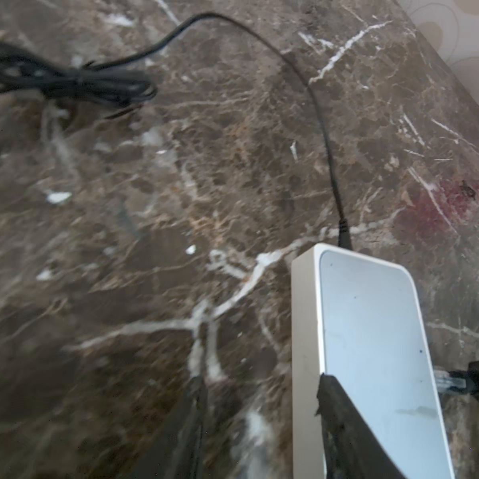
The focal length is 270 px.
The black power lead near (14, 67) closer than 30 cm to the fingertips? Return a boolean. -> True
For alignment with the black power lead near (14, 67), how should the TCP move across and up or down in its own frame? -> Left 10.2 cm, up 9.8 cm
